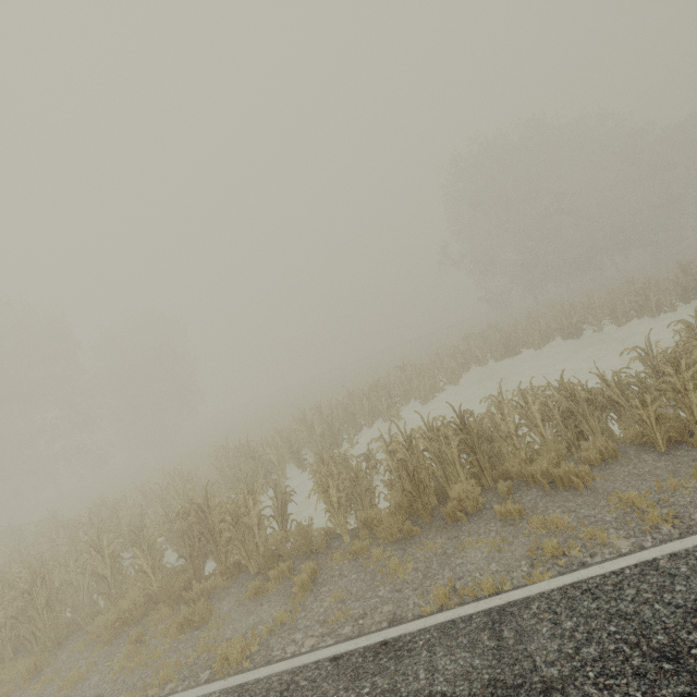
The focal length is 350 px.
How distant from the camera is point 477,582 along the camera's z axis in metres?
5.09

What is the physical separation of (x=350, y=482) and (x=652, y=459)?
630cm

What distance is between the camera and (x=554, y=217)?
2912 cm

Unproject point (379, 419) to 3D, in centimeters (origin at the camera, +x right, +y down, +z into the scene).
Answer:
(163, 375, 1834)

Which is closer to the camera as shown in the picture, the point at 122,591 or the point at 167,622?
the point at 167,622

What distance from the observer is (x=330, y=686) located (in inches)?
165

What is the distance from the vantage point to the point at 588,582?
4.27 meters

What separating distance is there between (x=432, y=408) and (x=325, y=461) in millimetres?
8681

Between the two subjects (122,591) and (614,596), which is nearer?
(614,596)

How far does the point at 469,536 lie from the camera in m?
6.17

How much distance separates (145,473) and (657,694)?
30.0m

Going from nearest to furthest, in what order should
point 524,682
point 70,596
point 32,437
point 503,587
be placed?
point 524,682, point 503,587, point 70,596, point 32,437

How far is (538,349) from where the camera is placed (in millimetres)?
19203

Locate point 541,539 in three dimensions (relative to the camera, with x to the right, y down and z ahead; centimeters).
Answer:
(303, 299, 546)

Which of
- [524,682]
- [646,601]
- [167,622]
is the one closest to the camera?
[524,682]

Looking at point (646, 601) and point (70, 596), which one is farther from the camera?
point (70, 596)
